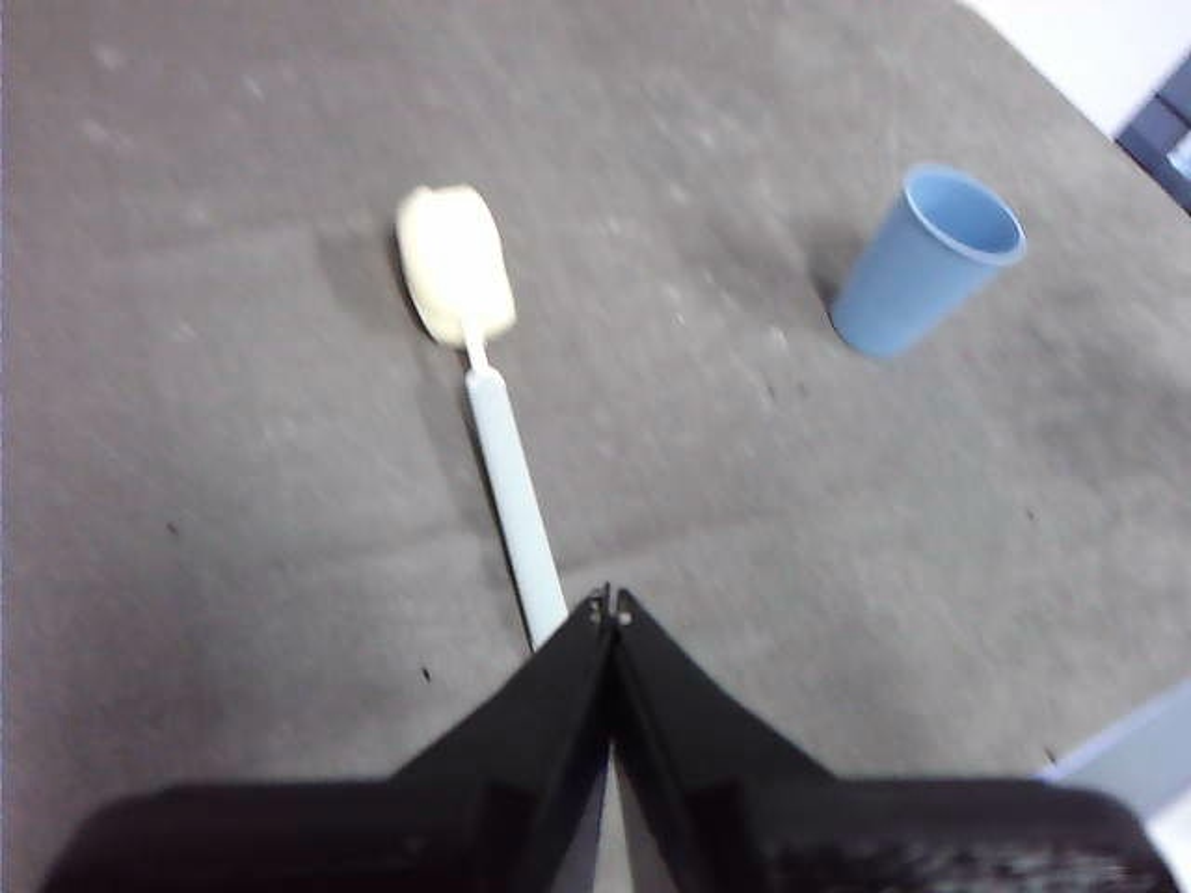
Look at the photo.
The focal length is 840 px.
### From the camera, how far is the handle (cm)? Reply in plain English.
Its depth is about 39.7 cm.

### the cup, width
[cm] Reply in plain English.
The cup: about 6.9 cm.

